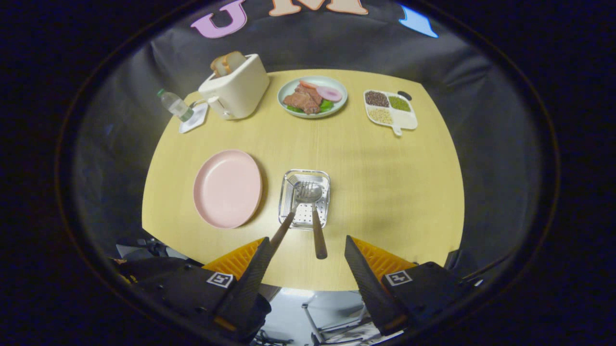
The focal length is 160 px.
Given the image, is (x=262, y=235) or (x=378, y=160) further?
(x=378, y=160)

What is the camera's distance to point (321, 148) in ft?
1.221

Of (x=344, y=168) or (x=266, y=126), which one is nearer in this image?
(x=344, y=168)

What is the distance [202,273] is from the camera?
60mm

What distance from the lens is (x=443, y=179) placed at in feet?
1.057

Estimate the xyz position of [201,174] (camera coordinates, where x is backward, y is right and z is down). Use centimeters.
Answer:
(-35.4, -30.0, -1.6)

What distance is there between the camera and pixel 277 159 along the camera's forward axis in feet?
1.223

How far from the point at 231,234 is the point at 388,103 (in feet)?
1.934

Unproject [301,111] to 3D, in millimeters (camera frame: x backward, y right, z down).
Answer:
(-384, -26, -207)

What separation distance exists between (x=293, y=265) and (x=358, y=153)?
330 mm

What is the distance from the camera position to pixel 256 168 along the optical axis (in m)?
0.347

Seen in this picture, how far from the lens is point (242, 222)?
0.312 meters

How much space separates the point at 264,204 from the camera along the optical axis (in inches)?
13.45

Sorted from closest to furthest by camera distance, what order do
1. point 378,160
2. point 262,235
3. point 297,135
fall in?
1. point 262,235
2. point 378,160
3. point 297,135

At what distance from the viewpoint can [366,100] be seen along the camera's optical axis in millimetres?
381

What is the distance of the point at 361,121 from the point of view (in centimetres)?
38.6

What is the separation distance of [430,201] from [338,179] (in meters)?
0.249

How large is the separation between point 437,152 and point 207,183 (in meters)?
0.659

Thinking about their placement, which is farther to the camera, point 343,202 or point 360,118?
point 360,118

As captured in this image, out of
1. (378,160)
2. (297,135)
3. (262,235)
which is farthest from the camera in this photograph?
(297,135)

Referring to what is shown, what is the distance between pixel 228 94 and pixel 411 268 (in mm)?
464

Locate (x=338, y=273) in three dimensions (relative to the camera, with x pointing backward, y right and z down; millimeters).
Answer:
(-281, 57, 235)

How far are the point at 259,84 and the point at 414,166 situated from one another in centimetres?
52.0
